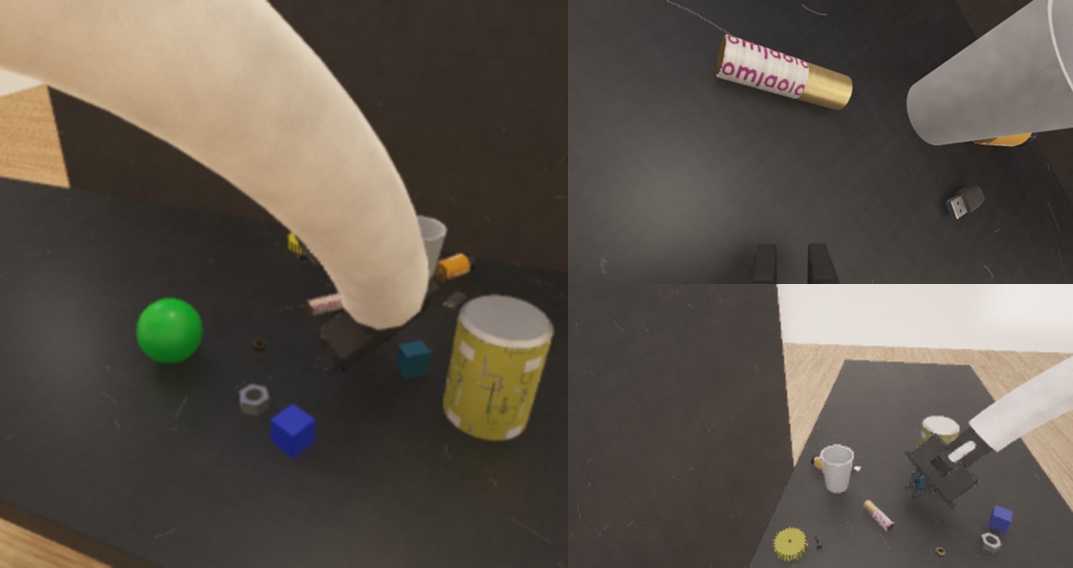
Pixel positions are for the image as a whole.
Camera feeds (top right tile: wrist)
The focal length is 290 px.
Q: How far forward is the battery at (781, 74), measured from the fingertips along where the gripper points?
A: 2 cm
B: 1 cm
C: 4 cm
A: C
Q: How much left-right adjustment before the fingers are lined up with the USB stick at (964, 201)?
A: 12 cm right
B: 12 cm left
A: A
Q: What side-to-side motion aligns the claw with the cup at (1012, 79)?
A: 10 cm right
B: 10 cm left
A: A
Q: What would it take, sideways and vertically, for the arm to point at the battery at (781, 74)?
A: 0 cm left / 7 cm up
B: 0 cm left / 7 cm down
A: A
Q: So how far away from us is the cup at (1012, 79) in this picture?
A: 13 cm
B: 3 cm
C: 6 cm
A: A
